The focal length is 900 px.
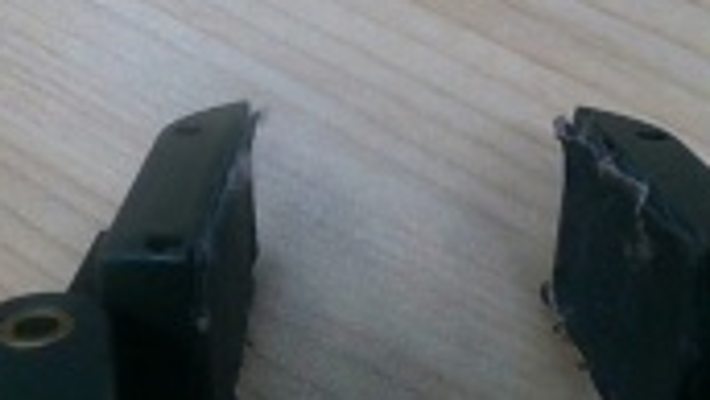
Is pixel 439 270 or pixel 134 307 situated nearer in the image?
pixel 134 307

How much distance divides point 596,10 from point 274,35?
4.8 cm

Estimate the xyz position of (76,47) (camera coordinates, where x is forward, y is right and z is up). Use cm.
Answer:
(12.6, -4.0, 2.2)

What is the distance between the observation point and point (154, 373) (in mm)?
72

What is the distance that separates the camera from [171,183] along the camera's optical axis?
81mm

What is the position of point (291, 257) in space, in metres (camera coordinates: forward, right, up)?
(0.113, -0.008, -0.007)

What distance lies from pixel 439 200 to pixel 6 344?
6.5 cm

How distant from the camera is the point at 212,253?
7.4 cm

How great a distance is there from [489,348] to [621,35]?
0.053m

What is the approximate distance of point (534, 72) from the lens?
128 millimetres

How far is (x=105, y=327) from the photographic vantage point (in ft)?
0.220

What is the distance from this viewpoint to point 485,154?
0.398 feet

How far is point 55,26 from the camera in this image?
0.419ft

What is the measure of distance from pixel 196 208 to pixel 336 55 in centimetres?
5.7

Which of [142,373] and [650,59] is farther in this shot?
[650,59]

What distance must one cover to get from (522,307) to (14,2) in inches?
3.33

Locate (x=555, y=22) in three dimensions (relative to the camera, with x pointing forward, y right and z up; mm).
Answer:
(132, 29, 26)

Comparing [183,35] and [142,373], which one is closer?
[142,373]

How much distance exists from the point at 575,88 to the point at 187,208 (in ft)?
0.230

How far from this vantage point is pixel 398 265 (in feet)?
0.372

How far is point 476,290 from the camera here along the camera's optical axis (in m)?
0.113
